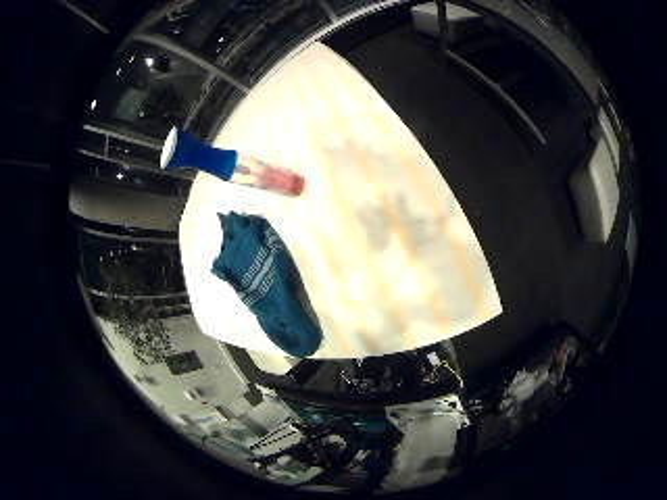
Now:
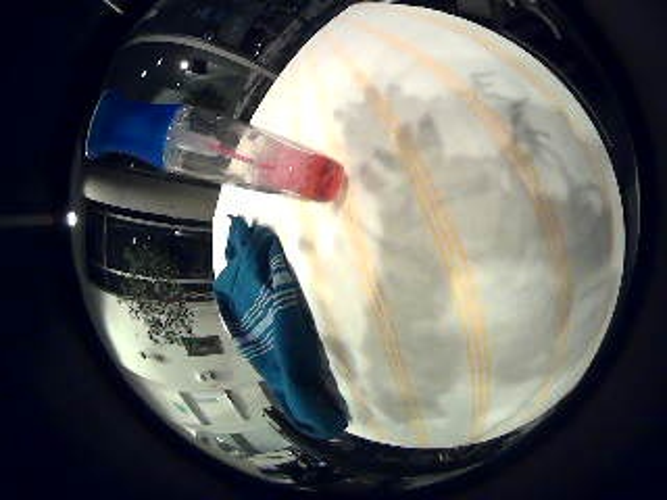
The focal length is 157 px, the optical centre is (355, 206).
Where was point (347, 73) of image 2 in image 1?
[303, 120]
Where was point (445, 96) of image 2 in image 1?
[346, 146]
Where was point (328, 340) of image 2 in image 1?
[301, 266]
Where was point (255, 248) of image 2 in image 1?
[254, 226]
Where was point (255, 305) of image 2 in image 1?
[254, 263]
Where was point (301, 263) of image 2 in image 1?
[283, 229]
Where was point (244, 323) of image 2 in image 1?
[246, 280]
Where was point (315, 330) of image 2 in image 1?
[294, 263]
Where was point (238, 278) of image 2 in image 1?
[240, 248]
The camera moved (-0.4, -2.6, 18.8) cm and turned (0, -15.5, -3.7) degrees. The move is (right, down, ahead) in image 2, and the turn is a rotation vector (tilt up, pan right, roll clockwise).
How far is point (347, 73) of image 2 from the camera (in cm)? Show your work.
In image 1: (303, 120)
Lens distortion: too large to triangulate
Depth by eye ~ 18.8 cm
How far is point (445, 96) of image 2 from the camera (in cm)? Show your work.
In image 1: (346, 146)
Lens distortion: too large to triangulate
Depth by eye ~ 10.2 cm
